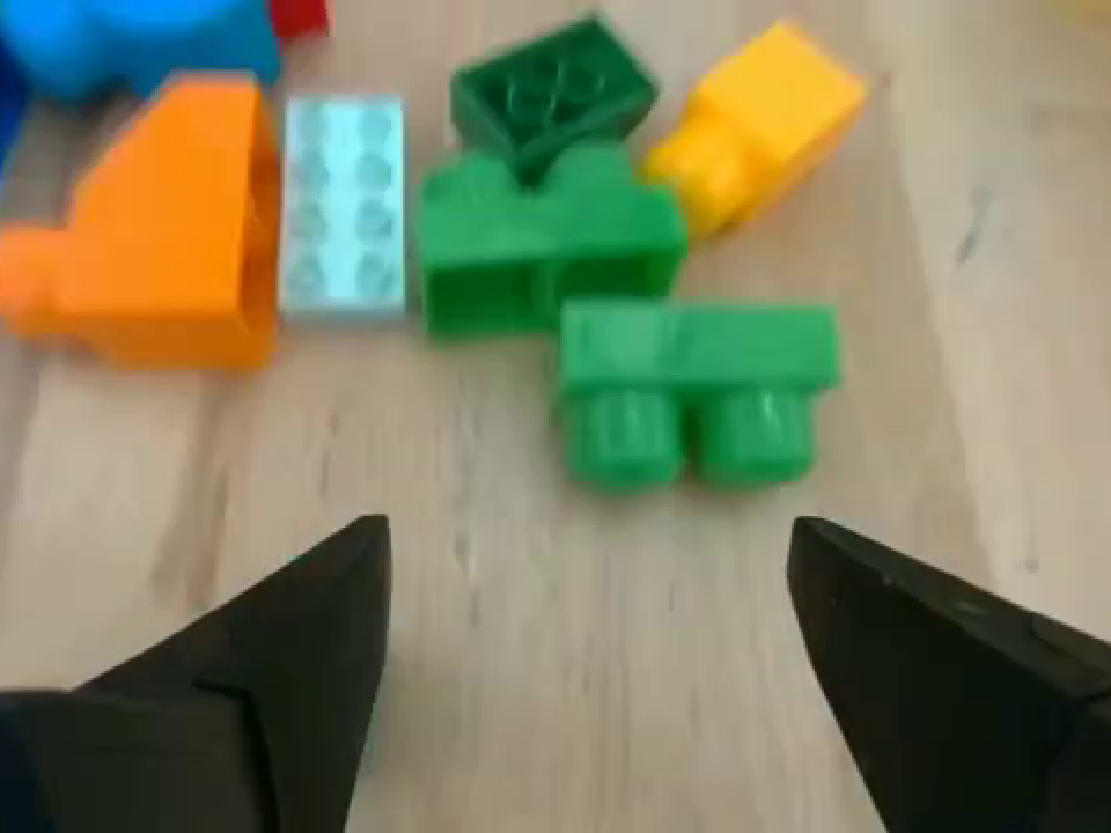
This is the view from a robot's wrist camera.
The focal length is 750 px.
### Tell me the distance from the viewpoint to the small green brick at pixel x=563, y=91. A rough figure will do.
20 cm.

### Work out how long the small green brick at pixel x=563, y=91 is. A rough figure will do.
5 cm.

